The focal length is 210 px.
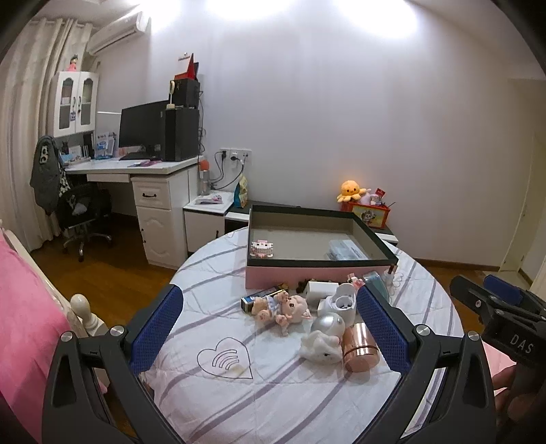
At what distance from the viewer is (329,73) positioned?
3.826ft

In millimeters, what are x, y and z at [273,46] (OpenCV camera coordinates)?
(39, -1298, 1121)

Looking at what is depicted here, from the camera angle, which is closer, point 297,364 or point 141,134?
point 297,364

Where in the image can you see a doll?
[283,307]

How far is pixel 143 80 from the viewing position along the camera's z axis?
4.288 ft

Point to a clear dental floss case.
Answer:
[346, 249]

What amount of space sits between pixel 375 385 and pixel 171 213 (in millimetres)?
1283

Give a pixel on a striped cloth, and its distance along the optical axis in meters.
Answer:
(273, 392), 0.174 meters

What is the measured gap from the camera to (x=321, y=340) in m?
0.20

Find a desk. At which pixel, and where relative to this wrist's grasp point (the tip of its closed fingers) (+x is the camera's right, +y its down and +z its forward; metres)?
[149, 178], offset (-0.705, -0.314, 0.967)

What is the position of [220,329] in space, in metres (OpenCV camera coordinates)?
(-0.063, 0.138, 0.251)

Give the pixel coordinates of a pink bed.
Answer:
(24, 307)

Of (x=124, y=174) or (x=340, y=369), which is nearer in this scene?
(x=340, y=369)

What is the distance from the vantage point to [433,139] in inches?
47.55

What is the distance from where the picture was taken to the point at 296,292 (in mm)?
336

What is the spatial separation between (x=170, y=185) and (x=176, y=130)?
1.229 feet

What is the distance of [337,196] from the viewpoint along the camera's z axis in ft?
5.06

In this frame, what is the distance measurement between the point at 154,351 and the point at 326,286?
0.27 metres

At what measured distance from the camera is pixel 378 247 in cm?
40.9

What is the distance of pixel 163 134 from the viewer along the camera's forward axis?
1173 millimetres

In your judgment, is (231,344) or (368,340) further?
(231,344)

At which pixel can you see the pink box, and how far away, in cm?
(317, 273), 33.1 cm

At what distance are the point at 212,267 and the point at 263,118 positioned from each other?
131.9 centimetres
